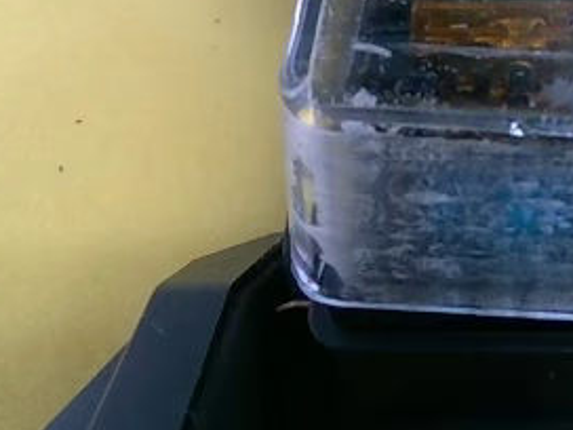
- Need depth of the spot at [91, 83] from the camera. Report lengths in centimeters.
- 13.5 cm
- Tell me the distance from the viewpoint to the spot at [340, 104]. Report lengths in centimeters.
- 6.0 cm
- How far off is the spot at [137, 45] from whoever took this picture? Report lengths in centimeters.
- 14.0 cm
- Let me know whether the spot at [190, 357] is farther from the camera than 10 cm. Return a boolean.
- false
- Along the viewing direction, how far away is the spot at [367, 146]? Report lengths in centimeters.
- 6.0 cm
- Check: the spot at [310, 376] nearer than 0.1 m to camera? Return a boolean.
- true
